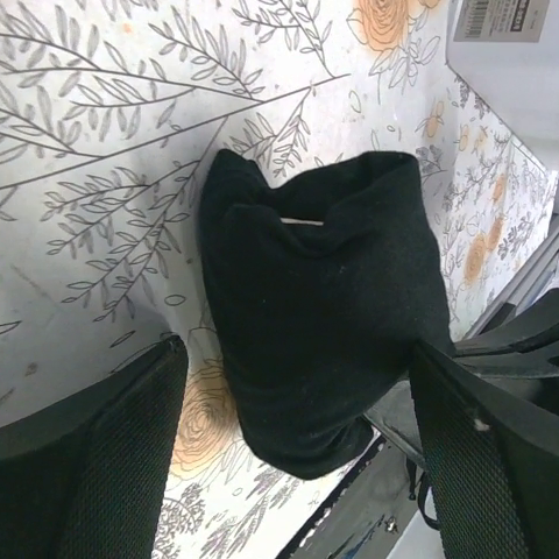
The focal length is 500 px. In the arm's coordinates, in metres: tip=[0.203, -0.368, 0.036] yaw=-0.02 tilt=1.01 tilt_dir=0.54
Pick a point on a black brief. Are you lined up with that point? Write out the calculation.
Black brief: pixel (323, 291)
Where the gripper would land if it went straight down: (225, 319)
Error right in the picture: about -0.011 m, ignoring height (the point only appears right of the landing spot because of the viewpoint)
Error up in the picture: about 0.026 m
Picture right, in the arm's axes = (cos(yaw), sin(yaw)) = (cos(-0.02), sin(-0.02)) = (1.000, -0.020)
Picture up, in the arm's axes = (-sin(yaw), cos(yaw)) = (0.020, 1.000)
Move = error right * picture right + error up * picture up = -0.011 * (1.000, -0.020) + 0.026 * (0.020, 1.000) = (-0.010, 0.026) m
Goal = tip + move = (0.203, -0.368) + (-0.010, 0.026) = (0.193, -0.342) m
Distance to move = sqrt((-0.010)^2 + 0.026^2) = 0.028 m
Lined up (within 0.02 m)? 0.028 >= 0.02, so no
